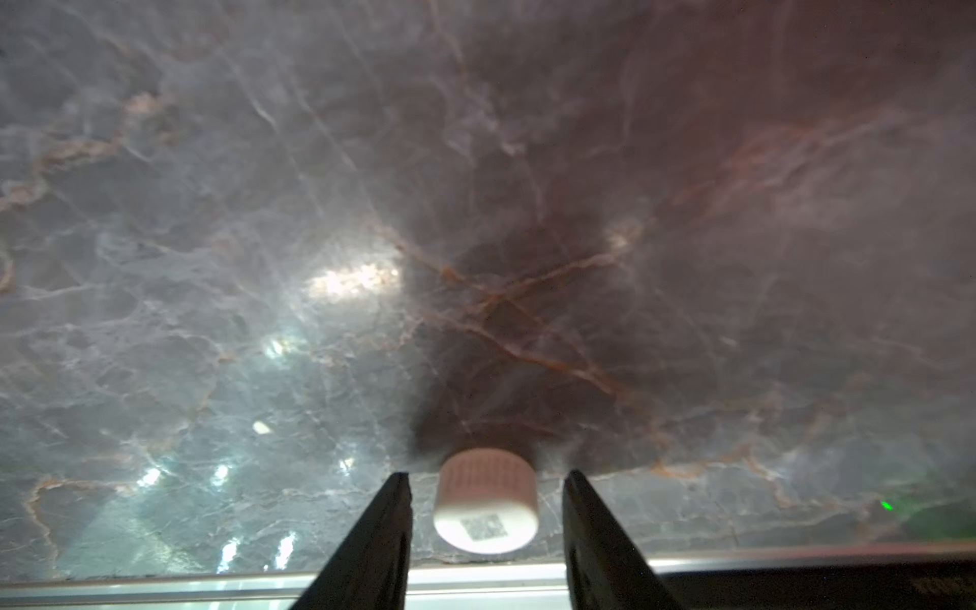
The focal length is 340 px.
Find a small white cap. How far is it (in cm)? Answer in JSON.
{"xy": [486, 509], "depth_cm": 9.0}
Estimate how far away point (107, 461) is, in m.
0.109
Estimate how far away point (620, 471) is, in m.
0.100
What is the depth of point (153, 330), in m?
0.082
